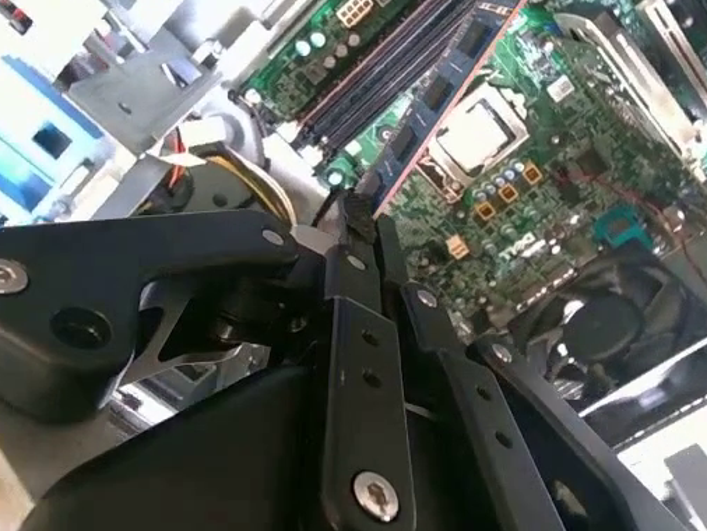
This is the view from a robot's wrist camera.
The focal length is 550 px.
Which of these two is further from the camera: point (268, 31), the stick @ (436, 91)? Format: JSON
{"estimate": "point (268, 31)"}

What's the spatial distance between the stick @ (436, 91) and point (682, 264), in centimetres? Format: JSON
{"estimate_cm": 24}

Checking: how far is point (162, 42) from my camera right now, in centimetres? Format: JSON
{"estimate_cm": 30}

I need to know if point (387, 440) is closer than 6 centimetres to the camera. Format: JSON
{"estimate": false}

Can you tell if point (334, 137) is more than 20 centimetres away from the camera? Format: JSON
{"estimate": true}

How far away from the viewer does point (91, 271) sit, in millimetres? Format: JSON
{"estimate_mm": 77}

